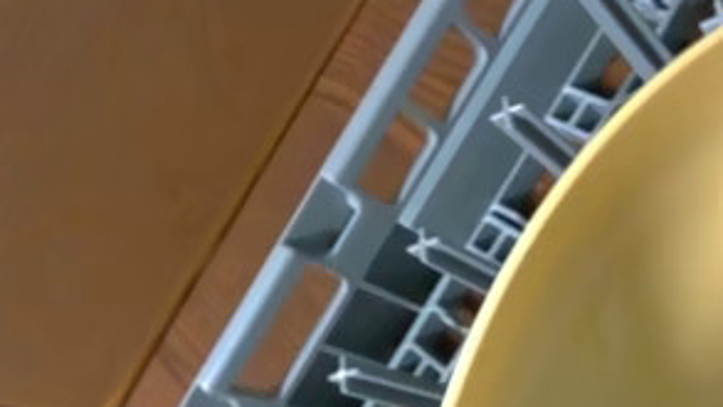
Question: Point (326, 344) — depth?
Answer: Around 34.9 centimetres.

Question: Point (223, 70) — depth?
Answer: Around 48.0 centimetres.

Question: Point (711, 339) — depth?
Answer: Around 12.1 centimetres.

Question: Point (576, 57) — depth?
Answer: Around 36.2 centimetres.

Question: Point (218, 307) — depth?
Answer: Around 49.6 centimetres.

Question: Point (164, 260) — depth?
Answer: Around 50.9 centimetres.

